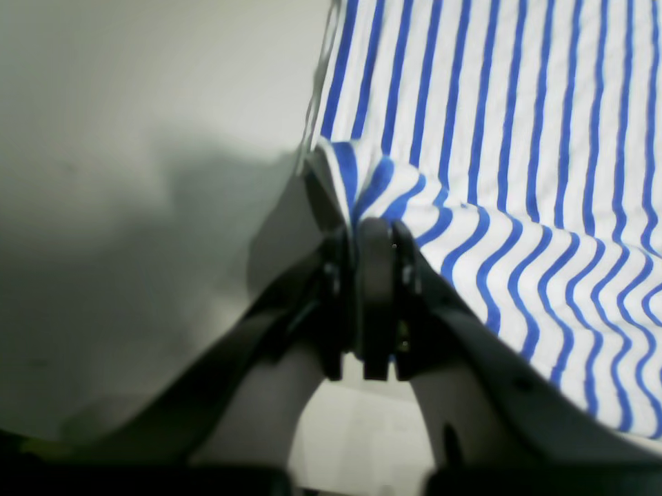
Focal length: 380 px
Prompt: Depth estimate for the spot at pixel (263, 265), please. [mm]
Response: 202 mm.

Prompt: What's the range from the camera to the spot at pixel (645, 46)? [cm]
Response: 22.6 cm.

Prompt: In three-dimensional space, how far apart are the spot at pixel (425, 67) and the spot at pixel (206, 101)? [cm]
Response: 12.6 cm.

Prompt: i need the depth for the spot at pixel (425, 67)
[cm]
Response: 21.6 cm.

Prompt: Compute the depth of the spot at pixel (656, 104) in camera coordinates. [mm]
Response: 223 mm.

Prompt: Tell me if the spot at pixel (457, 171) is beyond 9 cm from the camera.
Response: Yes.

